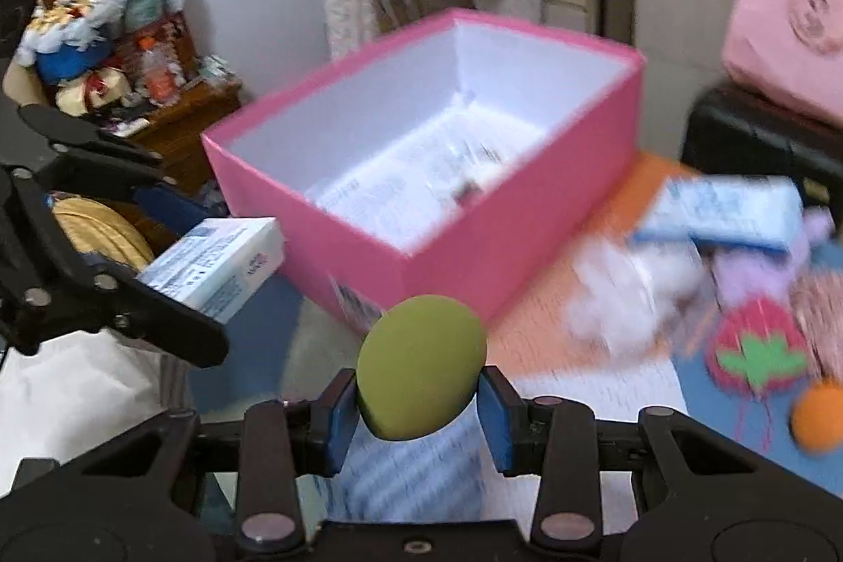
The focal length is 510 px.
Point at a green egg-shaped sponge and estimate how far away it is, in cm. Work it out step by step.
Position in the image: (423, 354)
Edge pixels: (421, 295), (421, 435)
Apparent span = 435 − 295 = 140 px
Physical span ≈ 4.0 cm
Depth = focal length × physical span / apparent span = 510 × 4.0 / 140 = 14.6 cm
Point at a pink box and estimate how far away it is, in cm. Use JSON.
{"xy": [552, 100], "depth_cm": 44.5}
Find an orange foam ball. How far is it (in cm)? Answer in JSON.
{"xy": [824, 407], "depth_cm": 20.9}
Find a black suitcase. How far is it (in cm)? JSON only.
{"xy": [737, 133], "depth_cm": 73.3}
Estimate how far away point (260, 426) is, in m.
0.088
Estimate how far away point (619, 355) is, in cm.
28.1
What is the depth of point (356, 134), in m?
0.441
